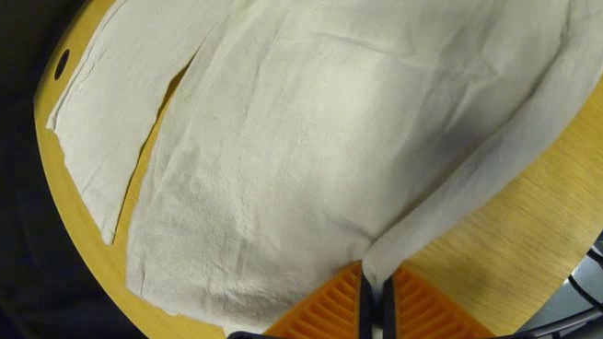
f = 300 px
[INFO] the spot at (501, 65) / the trousers at pixel (365, 57) distance: 0.068m
[INFO] the spot at (479, 162) z distance from camera: 0.116m
[INFO] the trousers at pixel (365, 57) depth (from camera): 0.132m
[INFO] point-to-point distance the spot at (479, 162)–the spot at (328, 235): 0.085m
[INFO] sensor-to-spot at (130, 174) distance: 0.217m
[INFO] front-most of the spot at (501, 65), the spot at (328, 235): The spot at (501, 65)
[INFO] larger camera distance the spot at (418, 149) or the spot at (175, 182): The spot at (175, 182)
[INFO] d(the spot at (130, 174), the spot at (418, 149)): 0.219m
